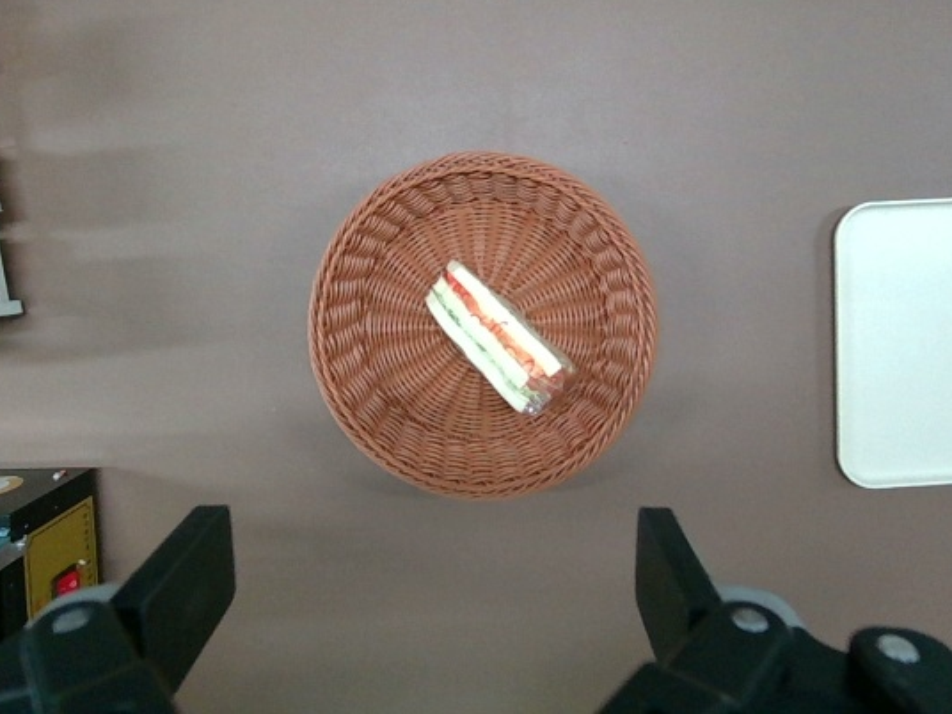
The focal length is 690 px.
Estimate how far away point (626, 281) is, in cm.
58.8
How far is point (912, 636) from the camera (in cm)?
9.7
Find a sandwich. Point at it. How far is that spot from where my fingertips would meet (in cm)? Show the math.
Where the fingertips would meet: pixel (440, 517), depth ≈ 16.3 cm
Sandwich: pixel (496, 338), depth ≈ 54.3 cm
Forward = object depth - fingertip depth = 54.3 - 16.3 = 38.0 cm
Right of the fingertips ≈ 1.6 cm
Down from the fingertips ≈ -2.0 cm
Straight-line distance = √(forward² + right² + down²) = √(38.0² + 1.6² + (-2.0)²) = 38.1 cm
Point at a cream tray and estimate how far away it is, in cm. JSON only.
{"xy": [949, 341], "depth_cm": 63.1}
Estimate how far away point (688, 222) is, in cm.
62.8
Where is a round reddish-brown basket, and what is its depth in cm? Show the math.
Position in the image: (391, 395)
Opposite edges: (308, 325), (656, 325)
Apparent size = 656 - 308 = 348 px
Physical size ≈ 29.2 cm
Depth = focal length · physical size / apparent size = 690 · 29.2 / 348 = 57.9 cm
